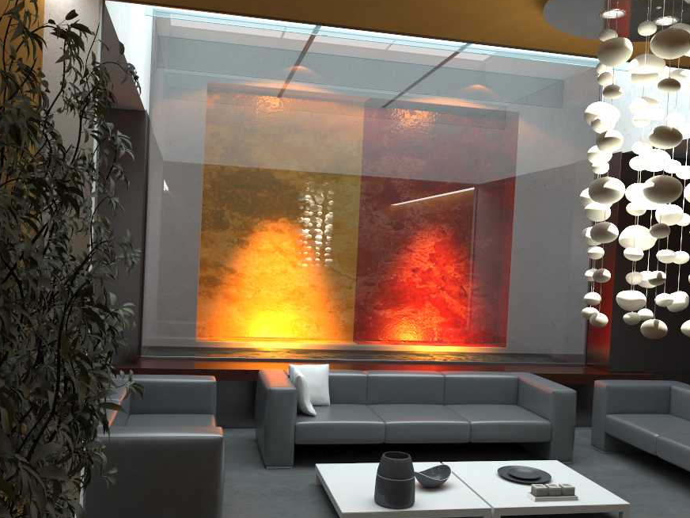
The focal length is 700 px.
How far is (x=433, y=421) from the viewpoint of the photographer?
19.3 feet

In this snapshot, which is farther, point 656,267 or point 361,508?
point 656,267

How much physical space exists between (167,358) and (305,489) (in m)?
2.58

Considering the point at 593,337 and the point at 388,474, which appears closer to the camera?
the point at 388,474

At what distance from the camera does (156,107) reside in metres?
7.08

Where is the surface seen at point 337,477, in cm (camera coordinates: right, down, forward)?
(-5, 157, 503)

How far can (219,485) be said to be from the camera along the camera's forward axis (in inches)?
161

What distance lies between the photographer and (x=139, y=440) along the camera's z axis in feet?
13.1

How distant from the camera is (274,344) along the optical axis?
7.37 meters

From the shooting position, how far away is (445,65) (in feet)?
25.3

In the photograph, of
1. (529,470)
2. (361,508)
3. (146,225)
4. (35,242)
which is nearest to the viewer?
(35,242)

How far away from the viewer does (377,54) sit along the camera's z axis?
7.55m

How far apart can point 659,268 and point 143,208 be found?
18.2 ft

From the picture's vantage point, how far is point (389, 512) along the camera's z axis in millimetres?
4407

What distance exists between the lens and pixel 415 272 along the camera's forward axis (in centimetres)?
768

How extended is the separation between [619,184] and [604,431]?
4269 mm

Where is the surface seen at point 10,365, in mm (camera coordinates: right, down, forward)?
(-1039, 331, 2178)

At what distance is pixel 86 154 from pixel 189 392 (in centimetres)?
279

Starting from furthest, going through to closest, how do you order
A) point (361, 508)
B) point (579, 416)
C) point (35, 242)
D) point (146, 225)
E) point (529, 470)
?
point (579, 416) > point (146, 225) > point (529, 470) > point (361, 508) > point (35, 242)

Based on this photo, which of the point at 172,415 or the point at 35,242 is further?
the point at 172,415

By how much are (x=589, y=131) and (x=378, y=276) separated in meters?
2.99

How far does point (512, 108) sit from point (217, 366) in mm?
4267

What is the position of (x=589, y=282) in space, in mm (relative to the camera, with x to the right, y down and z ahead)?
(2834, 271, 8109)
